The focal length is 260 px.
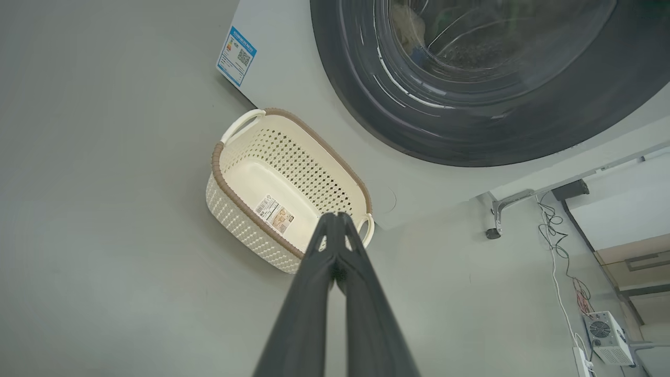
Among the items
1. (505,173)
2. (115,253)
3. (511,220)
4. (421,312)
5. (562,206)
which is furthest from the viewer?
(562,206)

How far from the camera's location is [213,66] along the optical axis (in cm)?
63.5

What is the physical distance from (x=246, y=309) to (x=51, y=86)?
504mm

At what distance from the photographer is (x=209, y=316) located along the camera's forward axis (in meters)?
0.404

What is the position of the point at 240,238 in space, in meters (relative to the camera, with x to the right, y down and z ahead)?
(-0.158, 0.095, 0.432)

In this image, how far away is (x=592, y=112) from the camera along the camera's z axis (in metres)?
0.326

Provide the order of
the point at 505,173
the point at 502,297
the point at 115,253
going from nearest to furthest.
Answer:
the point at 115,253
the point at 505,173
the point at 502,297

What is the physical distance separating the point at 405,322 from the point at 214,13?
1006 mm

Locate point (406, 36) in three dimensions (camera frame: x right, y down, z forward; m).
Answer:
(0.128, -0.256, 0.440)

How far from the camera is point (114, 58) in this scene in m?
0.491

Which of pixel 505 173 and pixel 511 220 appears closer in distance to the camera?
pixel 505 173

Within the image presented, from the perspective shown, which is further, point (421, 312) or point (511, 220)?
point (511, 220)

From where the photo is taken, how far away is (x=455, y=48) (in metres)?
0.427

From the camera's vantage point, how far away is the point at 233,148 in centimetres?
46.2

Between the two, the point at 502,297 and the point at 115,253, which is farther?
the point at 502,297

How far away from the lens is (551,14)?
33.8cm

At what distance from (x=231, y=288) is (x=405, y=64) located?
0.503 metres

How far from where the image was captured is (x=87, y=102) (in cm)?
42.9

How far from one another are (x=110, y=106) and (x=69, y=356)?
0.396m

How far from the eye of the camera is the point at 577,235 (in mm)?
2618

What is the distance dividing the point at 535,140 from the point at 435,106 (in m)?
0.162

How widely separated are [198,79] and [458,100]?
1.844 feet

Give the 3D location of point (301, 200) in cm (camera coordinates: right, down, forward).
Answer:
(-7.6, 4.3, 60.1)
